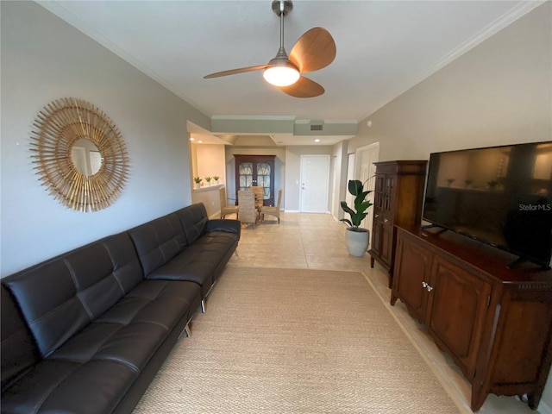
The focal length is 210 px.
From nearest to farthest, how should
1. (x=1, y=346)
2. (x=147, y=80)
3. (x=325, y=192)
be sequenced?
(x=1, y=346) < (x=147, y=80) < (x=325, y=192)

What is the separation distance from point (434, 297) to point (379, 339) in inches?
23.9

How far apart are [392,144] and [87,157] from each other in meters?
3.68

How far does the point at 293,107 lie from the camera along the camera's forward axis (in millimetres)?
3865

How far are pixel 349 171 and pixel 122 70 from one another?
490 cm

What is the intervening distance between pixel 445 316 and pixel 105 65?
3.54 m

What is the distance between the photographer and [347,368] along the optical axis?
161 cm

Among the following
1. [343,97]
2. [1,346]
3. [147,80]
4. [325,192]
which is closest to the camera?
[1,346]

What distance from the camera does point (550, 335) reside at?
1.23 metres

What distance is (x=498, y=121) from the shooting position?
166 centimetres

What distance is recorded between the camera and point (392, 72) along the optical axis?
243 centimetres

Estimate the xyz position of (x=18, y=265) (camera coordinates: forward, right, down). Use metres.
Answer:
(1.34, -1.63, 0.37)

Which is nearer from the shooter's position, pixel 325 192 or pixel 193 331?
pixel 193 331

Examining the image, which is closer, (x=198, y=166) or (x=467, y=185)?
(x=467, y=185)

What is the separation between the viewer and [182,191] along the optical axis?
3512 mm

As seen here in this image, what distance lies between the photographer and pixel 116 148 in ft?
6.81

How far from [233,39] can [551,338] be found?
3.05 metres

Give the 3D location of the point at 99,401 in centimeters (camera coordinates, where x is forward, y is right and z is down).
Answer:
(95, -79, 87)

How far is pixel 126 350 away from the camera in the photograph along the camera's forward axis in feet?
3.93

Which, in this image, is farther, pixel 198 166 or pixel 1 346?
pixel 198 166

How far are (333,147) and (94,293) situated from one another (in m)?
6.82

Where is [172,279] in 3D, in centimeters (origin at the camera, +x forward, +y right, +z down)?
(201, -99, 69)

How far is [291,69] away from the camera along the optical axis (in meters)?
1.52
